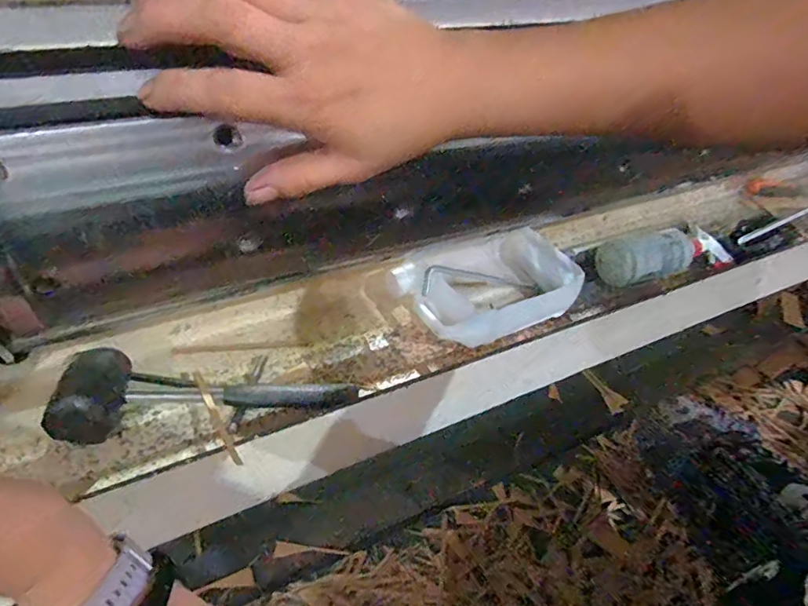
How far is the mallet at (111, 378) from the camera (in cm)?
52.2
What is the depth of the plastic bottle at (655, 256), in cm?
76.1
